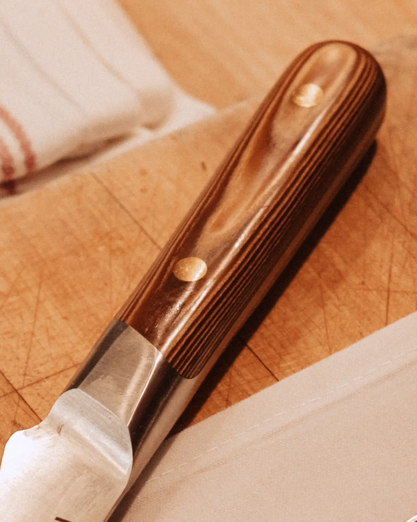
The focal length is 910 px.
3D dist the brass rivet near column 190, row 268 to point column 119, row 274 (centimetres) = 3.6
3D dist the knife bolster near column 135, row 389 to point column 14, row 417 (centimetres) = 3.7
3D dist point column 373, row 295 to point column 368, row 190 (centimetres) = 3.7
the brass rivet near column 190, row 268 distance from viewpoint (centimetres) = 21.8
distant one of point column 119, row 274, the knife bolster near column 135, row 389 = point column 119, row 274
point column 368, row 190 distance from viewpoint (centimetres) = 26.8
